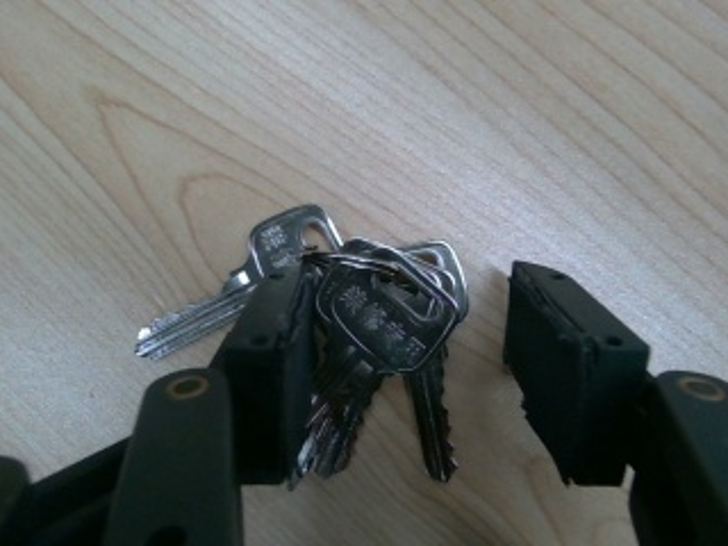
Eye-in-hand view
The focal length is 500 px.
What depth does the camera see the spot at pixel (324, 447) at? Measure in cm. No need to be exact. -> Roughly 11cm.
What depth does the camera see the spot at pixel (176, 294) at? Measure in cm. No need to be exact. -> Roughly 11cm.
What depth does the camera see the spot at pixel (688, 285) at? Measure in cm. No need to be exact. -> Roughly 11cm.
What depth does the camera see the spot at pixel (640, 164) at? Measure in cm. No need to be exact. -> Roughly 11cm.
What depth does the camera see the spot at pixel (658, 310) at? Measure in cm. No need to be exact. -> Roughly 11cm.
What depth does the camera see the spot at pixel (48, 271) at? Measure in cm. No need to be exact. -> Roughly 11cm.
